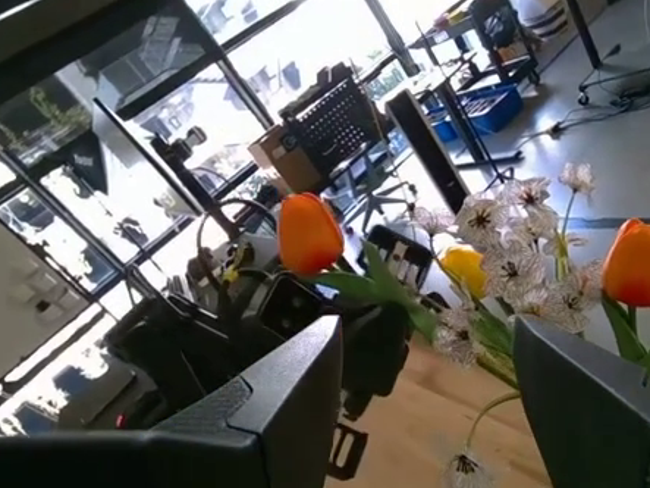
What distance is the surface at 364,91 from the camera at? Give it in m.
2.67 meters
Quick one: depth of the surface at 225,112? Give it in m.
3.94 meters
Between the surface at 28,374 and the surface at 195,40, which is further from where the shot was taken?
the surface at 195,40
